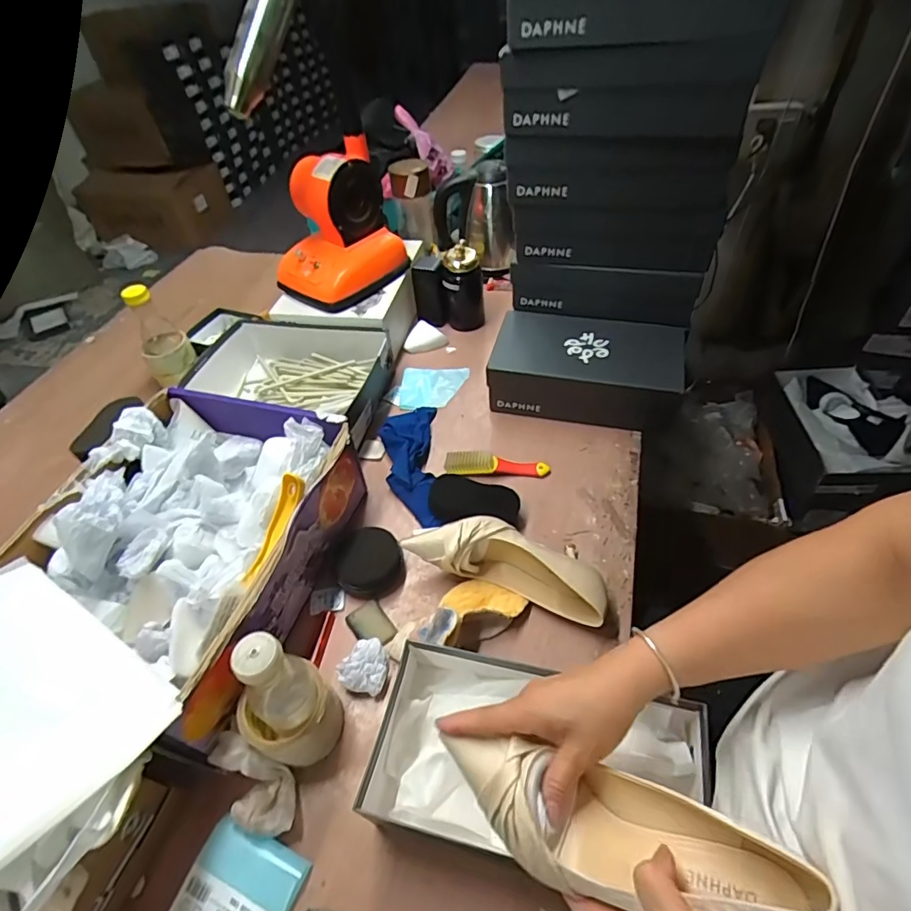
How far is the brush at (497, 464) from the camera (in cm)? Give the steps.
Edges: (444, 462), (549, 466)
Physical size across the view ≈ 16.0 cm
Size in pixels = √((549 − 444)² + (466 − 462)²) = 105 px
Focal length ≈ 510 px
Distance = focal length × physical size / size in pixels = 510 × 16.0 / 105 = 77.7 cm
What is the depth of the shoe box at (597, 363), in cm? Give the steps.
Edges: (486, 364), (685, 384)
Physical size across the view ≈ 33.5 cm
Size in pixels = √((685 − 486)² + (384 − 364)²) = 200 px
Distance = focal length × physical size / size in pixels = 510 × 33.5 / 200 = 85.4 cm
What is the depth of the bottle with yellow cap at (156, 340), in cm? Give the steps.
Edges: (132, 284), (178, 384)
Physical size across the view ≈ 20.1 cm
Size in pixels = √((178 − 132)² + (384 − 284)²) = 110 px
Distance = focal length × physical size / size in pixels = 510 × 20.1 / 110 = 93.2 cm
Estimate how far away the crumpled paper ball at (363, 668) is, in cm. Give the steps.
Edges: (371, 638), (371, 698)
Physical size across the view ≈ 7.0 cm
Size in pixels = 698 − 638 = 60 px
Distance = focal length × physical size / size in pixels = 510 × 7.0 / 60 = 59.5 cm
